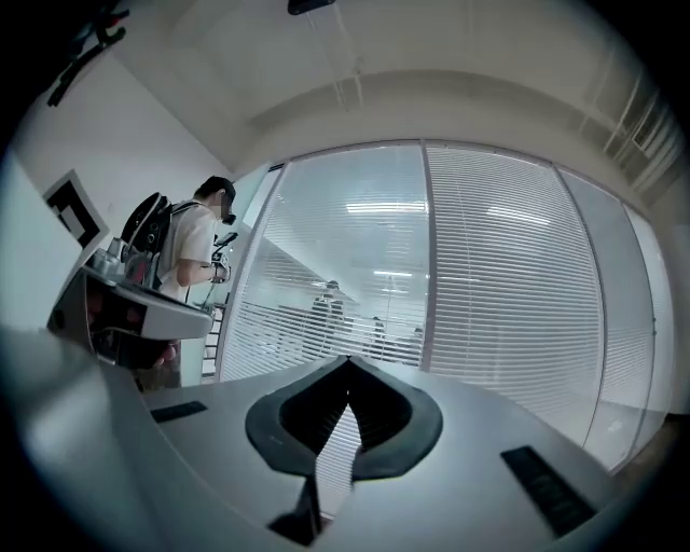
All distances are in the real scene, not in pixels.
1. Work out how far point [221, 353] is from point [402, 317].
96.0 centimeters
2. Work out how far point [281, 345] is from point [381, 250].
56.8 centimeters
3. Work out how far point [433, 305] is from point [471, 289].
14.7 centimeters
4. Which has the lower depth value, point [402, 317] or point [221, 353]?
point [402, 317]
5. What depth does the camera see point [281, 345] at?
63.3 centimeters
6. Can you see whether point [433, 305] or point [309, 182] is farther from the camera?
point [309, 182]
